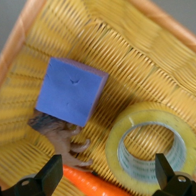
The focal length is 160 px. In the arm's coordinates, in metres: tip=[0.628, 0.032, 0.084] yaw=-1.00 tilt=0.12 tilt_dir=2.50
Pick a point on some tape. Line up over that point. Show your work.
Tape: pixel (152, 147)
Spot straight below the gripper: (111, 148)
Gap right in the image: about 0.051 m
Gap up in the image: about -0.022 m
Image right, in the arm's axes = (cos(yaw), sin(yaw)) = (cos(-1.00), sin(-1.00)) = (0.540, -0.841)
Image up, in the arm's axes = (-sin(yaw), cos(yaw)) = (0.841, 0.540)
Move = gap right * image right + gap up * image up = 0.051 * (0.540, -0.841) + (-0.022) * (0.841, 0.540) = (0.009, -0.055) m
Target = tip + move = (0.628, 0.032) + (0.009, -0.055) = (0.637, -0.023) m
Length of the move = sqrt(0.009^2 + (-0.055)^2) = 0.056 m
Lined up before moving (within 0.02 m)? 0.056 >= 0.02, so no
